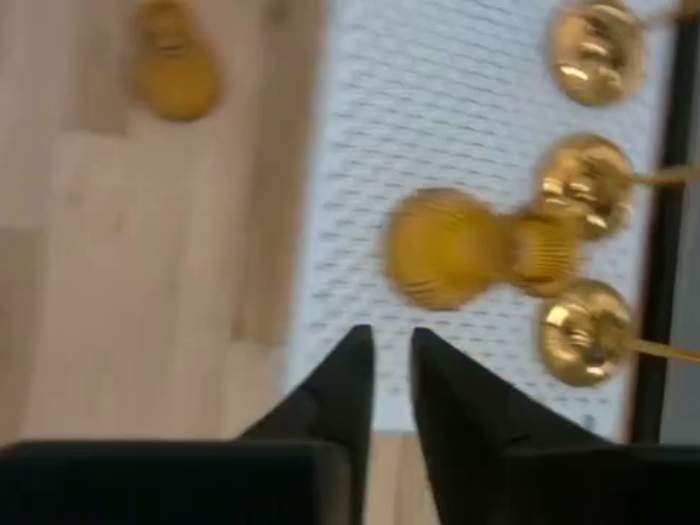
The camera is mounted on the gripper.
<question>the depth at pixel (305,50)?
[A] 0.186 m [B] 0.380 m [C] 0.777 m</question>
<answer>[B]</answer>
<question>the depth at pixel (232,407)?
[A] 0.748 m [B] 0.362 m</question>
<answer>[B]</answer>
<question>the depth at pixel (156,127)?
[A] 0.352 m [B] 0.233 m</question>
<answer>[A]</answer>
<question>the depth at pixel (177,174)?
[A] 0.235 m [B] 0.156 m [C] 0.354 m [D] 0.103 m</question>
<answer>[C]</answer>
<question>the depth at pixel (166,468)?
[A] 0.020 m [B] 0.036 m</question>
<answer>[B]</answer>
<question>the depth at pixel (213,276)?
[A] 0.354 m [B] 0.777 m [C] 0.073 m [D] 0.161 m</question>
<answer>[A]</answer>
